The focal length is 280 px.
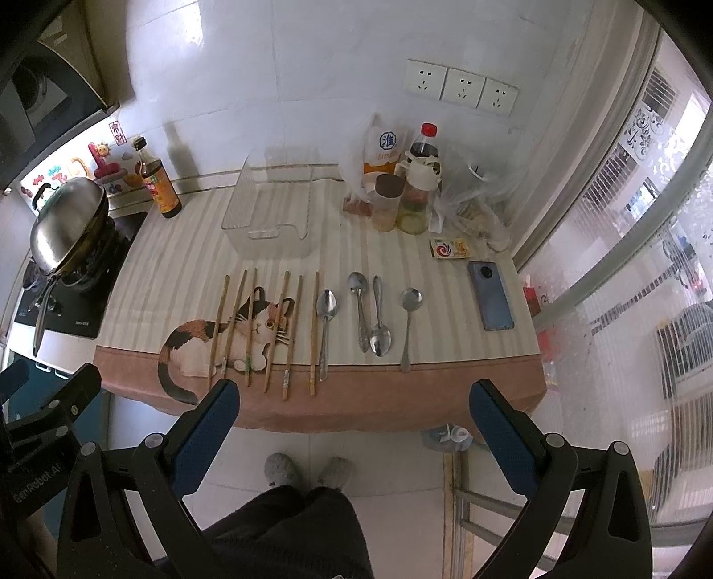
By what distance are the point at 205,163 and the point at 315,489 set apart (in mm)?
1156

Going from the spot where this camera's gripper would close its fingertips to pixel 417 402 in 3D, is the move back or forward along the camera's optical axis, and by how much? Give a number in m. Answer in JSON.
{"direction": "forward", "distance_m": 0.302}

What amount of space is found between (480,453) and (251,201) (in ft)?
3.885

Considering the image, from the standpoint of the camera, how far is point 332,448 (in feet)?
3.501

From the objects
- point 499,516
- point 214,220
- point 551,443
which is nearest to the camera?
point 551,443

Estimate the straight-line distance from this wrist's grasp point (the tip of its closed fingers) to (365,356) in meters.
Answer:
0.341

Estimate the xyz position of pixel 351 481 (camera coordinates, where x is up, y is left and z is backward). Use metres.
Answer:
(-0.760, 0.020, -1.001)

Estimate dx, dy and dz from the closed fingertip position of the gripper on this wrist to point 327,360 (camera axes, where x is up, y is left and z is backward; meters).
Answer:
(-0.061, 0.050, -0.328)

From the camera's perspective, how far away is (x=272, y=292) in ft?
1.682

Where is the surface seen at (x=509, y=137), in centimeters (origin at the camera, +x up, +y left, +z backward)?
(41.8, -38.7, -52.7)

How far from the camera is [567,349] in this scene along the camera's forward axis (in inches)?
20.47

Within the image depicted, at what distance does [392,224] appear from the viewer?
0.586m

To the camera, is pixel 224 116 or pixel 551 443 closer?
pixel 551 443

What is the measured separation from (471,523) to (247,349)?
116.0cm

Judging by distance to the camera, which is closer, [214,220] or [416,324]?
[416,324]

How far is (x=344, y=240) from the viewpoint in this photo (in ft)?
1.903

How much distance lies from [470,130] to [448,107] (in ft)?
0.290

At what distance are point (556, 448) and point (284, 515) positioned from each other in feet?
2.671

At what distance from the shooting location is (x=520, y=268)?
2.269 ft

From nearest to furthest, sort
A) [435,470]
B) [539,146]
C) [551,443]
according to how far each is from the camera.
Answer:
[551,443] < [539,146] < [435,470]

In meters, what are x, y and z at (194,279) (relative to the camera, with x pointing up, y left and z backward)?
(0.051, 0.345, -0.516)

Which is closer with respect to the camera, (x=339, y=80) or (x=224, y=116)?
(x=339, y=80)

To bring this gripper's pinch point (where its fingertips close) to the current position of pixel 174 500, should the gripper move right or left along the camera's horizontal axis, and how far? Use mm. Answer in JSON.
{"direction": "left", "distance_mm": 47}

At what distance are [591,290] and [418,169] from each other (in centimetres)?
46.1

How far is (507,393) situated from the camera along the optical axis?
44.2 centimetres

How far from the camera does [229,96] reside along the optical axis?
430 mm

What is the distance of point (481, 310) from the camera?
1.681ft
